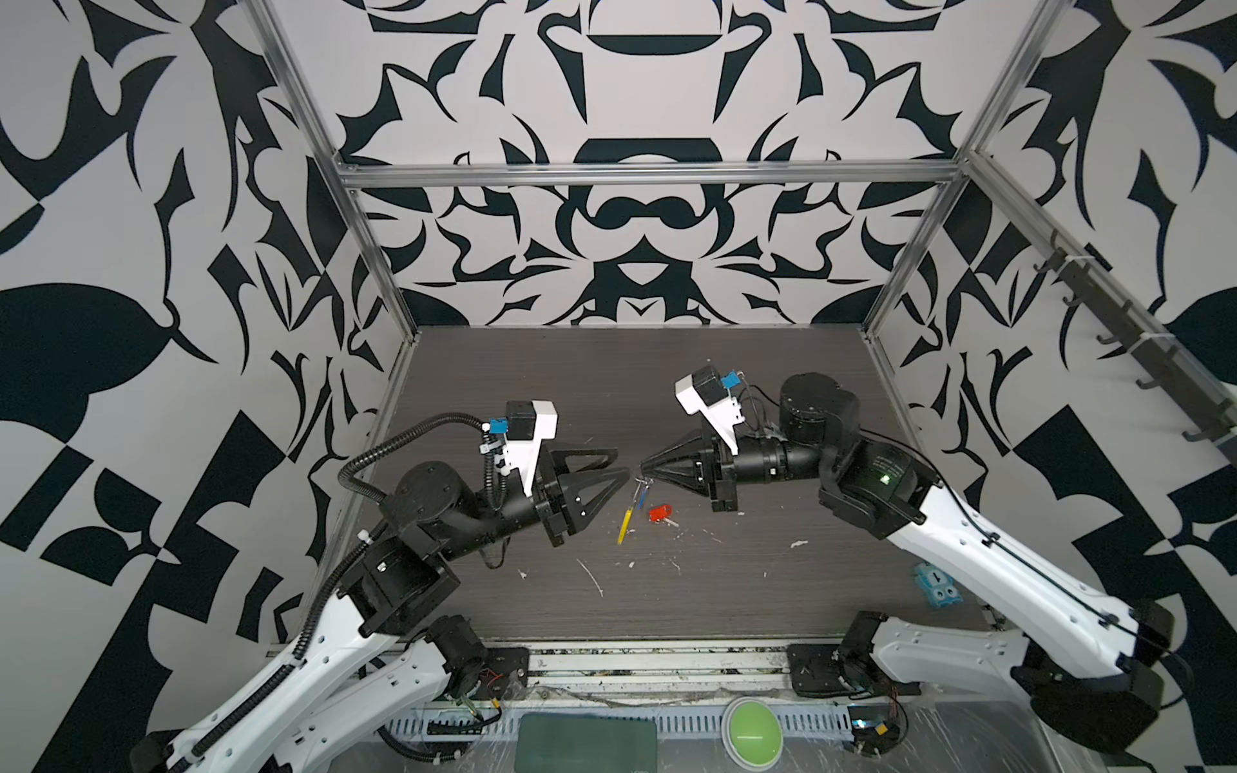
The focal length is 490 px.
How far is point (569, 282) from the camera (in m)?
1.16
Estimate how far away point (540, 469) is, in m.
0.51
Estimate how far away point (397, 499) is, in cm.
42.8
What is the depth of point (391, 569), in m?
0.46
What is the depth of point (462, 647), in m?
0.66
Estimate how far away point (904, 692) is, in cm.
73.3
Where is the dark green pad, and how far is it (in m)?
(542, 737), 0.689 m
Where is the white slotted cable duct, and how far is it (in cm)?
(412, 723), 71.7 cm
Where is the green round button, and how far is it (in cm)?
(748, 725), 69.2 cm
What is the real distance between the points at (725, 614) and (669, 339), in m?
0.65
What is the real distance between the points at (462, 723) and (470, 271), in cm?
87.7
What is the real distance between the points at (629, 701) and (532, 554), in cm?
28.0
